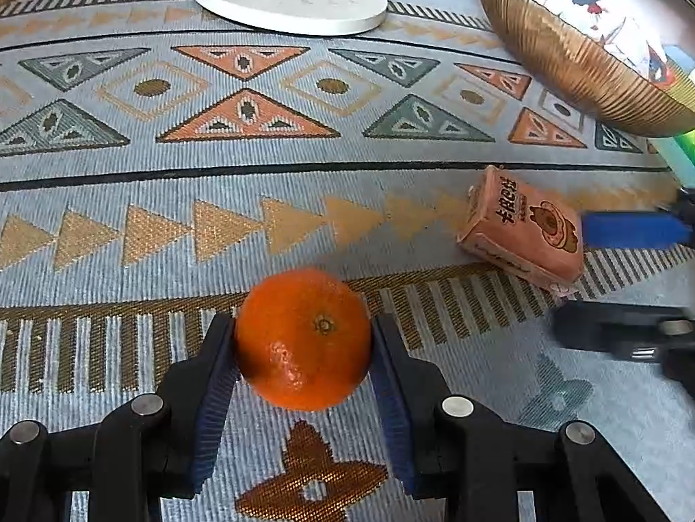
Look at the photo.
Scanning the photo from left to right, which object comes up first: the orange tangerine located at (305, 340) or the pink snack packet located at (520, 228)?

the orange tangerine

Which direction, left or right from the camera's perspective, does the orange tangerine located at (305, 340) travel if someone pushes it directly toward the pink snack packet located at (520, 228)?

right

If the pink snack packet located at (520, 228) and the orange tangerine located at (305, 340) were towed in a line straight toward the camera, would the orange tangerine located at (305, 340) be in front?

yes

If a fog effect that thickens with distance were added to this image, which of the orange tangerine located at (305, 340) or the pink snack packet located at (520, 228) would stay more clearly visible?

the orange tangerine

